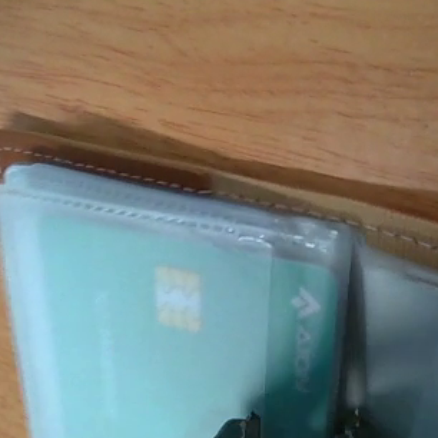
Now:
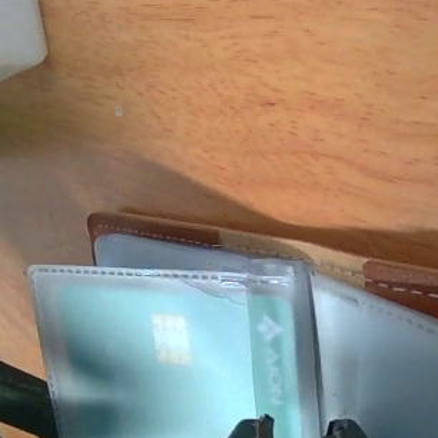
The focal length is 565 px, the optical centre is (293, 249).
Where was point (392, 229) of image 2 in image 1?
[385, 58]
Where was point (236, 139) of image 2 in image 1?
out of view
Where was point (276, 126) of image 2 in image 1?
out of view
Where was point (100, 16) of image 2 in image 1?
out of view
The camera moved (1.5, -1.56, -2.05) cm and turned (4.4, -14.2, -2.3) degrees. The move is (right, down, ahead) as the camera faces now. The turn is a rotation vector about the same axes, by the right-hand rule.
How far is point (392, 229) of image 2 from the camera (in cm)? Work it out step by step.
Match in image 1: (385, 58)
Lens distortion: small
Corrected for the turn = (385, 58) rotated by (-4.4, 14.2, 2.3) degrees = (541, 100)
Parallax in x = 541 - 392 = 149 px
Pixels from centre = 541 - 293 = 248 px
Depth = (focal length × move right - pixels from centre × move ahead) / parallax = (565 × 1.5 - 248 × (-2.05)) / 149 = (847.5 - (-508.4)) / 149 = 1355.9 / 149 = 9.1 cm
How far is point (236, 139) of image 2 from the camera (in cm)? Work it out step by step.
Match in image 1: out of view, so can't triangulate
Estimated depth ≈ 11.4 cm
